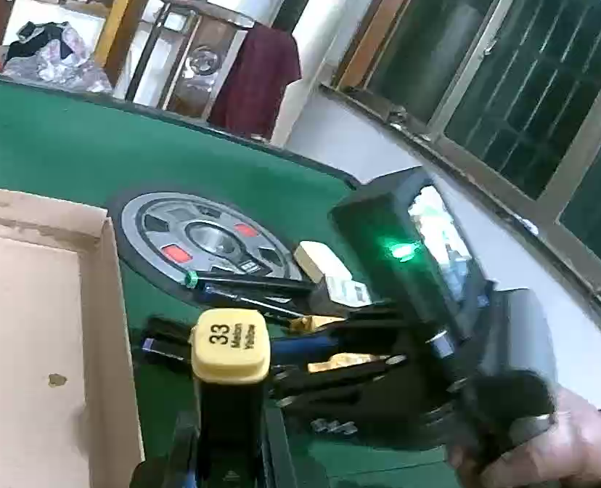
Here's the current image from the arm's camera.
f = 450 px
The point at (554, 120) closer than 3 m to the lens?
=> yes
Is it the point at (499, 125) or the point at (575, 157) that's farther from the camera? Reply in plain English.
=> I think the point at (499, 125).
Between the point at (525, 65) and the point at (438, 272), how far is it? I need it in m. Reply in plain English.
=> 1.81 m
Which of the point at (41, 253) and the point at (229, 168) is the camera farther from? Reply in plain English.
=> I'd go with the point at (229, 168).
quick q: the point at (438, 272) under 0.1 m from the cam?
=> no
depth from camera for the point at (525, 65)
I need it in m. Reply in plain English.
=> It's about 1.56 m away.
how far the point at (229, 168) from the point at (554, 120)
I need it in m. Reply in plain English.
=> About 1.39 m apart.
